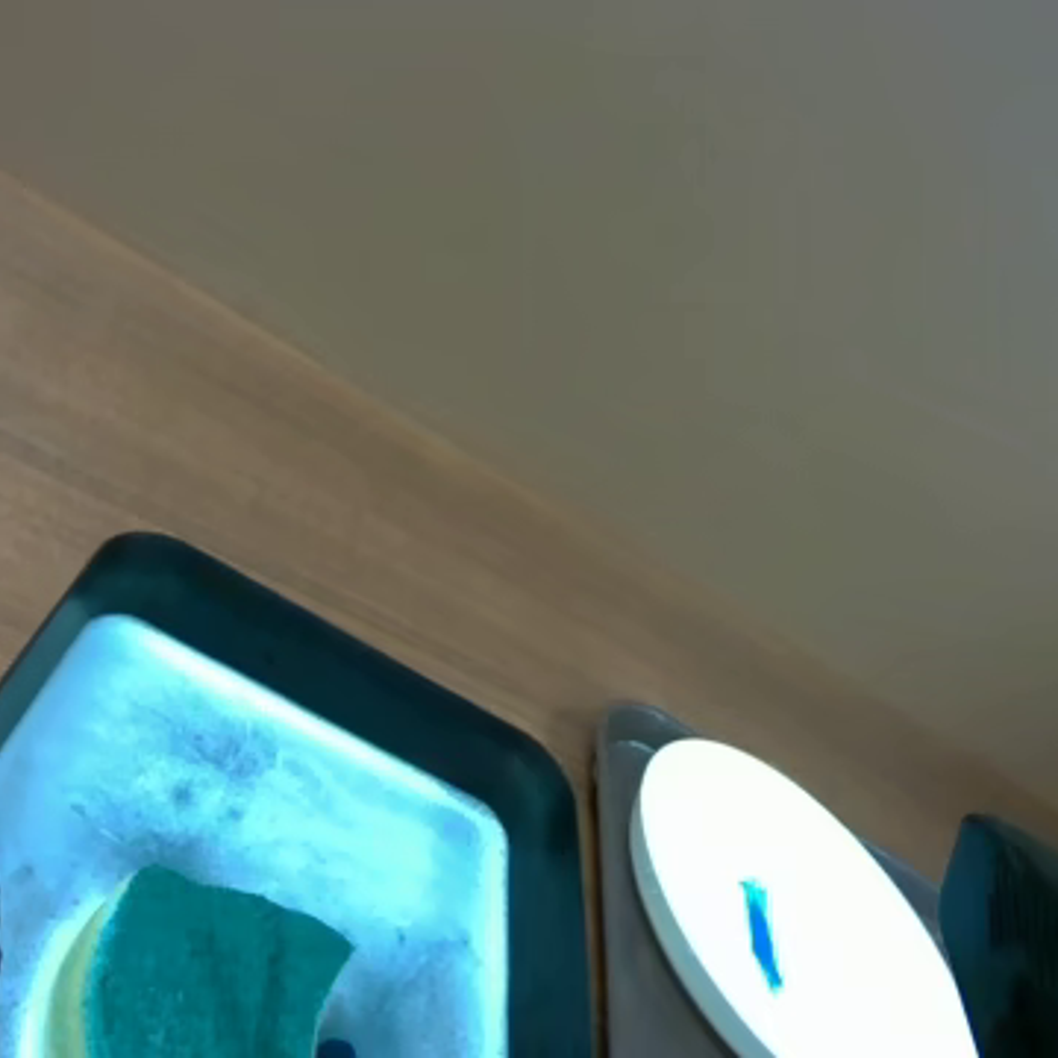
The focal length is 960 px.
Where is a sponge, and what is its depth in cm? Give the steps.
Pixel: (195, 974)
Edge pixels: (63, 962), (345, 962)
Size in the image = 345 - 63 = 282 px
True size ~ 6.9 cm
Distance from the camera = focal length * true size / size in the image = 960 * 6.9 / 282 = 23.5 cm
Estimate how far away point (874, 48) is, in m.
0.52
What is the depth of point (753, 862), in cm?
44.8
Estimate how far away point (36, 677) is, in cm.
28.4
